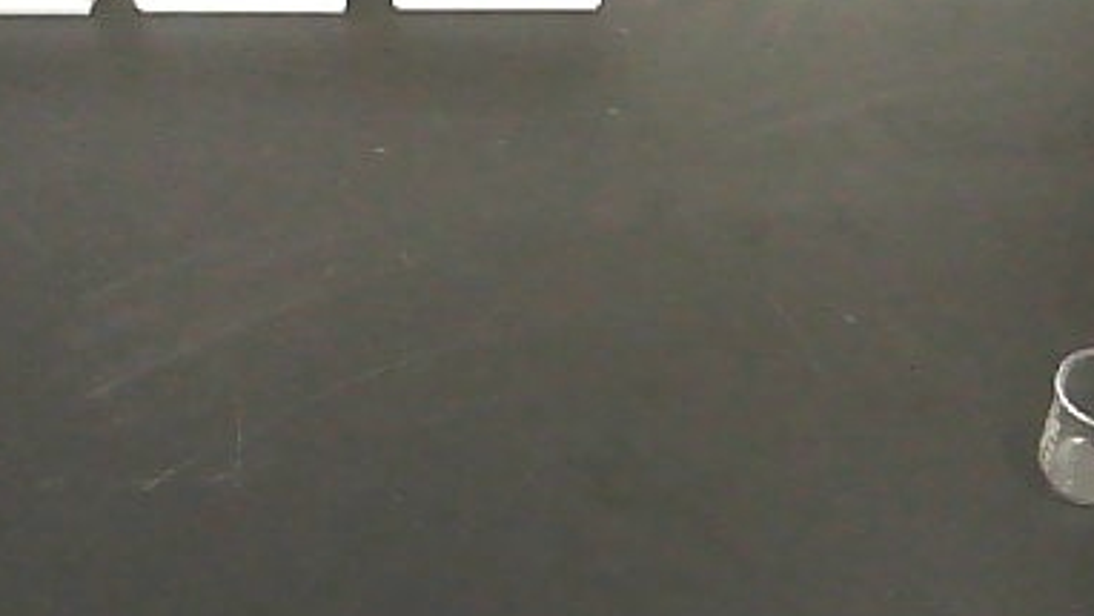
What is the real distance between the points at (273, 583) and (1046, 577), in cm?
33.8
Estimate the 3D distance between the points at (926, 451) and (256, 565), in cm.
31.0
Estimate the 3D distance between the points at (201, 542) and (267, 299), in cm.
15.0
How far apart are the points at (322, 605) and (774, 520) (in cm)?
20.3
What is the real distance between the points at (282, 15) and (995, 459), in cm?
54.4
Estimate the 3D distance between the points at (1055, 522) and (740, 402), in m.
0.161
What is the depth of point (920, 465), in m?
0.662
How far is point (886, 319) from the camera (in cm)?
71.9
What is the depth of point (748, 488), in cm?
65.7
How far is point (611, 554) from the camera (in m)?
0.627
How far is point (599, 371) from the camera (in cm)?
70.6
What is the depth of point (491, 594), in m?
0.612
